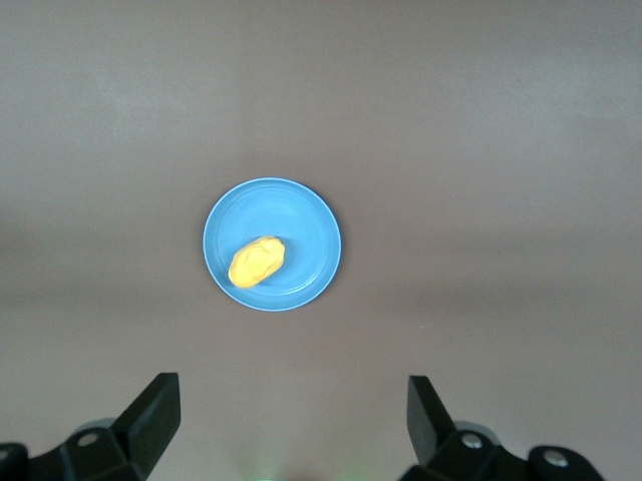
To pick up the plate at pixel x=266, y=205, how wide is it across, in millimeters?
Close to 201 millimeters.

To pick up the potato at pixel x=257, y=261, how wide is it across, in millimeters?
Close to 51 millimeters.

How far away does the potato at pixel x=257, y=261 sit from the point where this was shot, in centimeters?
Approximately 53.2 centimeters.

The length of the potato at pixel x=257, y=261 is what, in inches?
I'd say 3.4 inches.

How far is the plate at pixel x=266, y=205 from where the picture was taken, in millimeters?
The depth is 568 millimeters.

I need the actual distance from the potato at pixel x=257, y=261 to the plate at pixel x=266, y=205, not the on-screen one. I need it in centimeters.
Somewhere around 8.7 centimeters.

